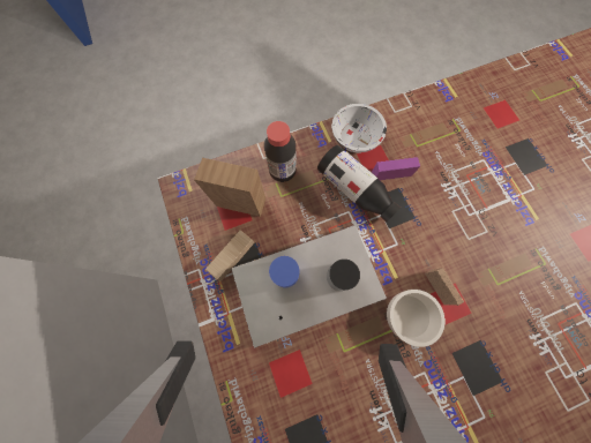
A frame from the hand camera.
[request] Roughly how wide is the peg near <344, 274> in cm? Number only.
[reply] 3.9
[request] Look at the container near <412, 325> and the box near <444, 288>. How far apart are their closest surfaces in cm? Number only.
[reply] 1.8
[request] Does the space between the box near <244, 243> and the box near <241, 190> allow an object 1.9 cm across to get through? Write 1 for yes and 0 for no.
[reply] 1
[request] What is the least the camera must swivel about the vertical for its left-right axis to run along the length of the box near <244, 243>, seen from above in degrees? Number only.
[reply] 51
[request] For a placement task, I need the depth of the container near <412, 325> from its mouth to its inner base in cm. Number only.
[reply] 2.7
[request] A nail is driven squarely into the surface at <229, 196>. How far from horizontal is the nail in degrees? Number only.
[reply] 0
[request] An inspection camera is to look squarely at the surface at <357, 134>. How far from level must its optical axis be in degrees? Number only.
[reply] 90
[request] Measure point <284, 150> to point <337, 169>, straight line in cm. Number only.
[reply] 8.8
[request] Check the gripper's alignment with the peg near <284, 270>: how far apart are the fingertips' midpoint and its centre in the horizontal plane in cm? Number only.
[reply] 5.8
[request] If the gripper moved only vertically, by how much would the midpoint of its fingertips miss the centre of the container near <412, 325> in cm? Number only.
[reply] 16.5
